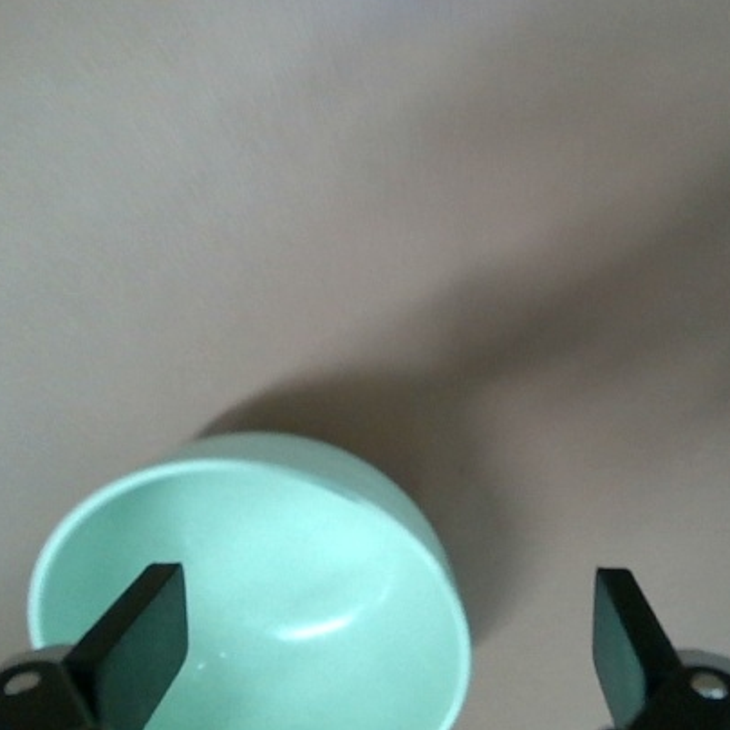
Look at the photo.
With respect to the gripper tips, the lateral displacement of the green bowl at (333, 642) is 29 mm left.
Along the tool axis, the green bowl at (333, 642) sits beyond the tool tip by 85 mm.
The gripper, to aim squarely at the green bowl at (333, 642), must move in the image down.
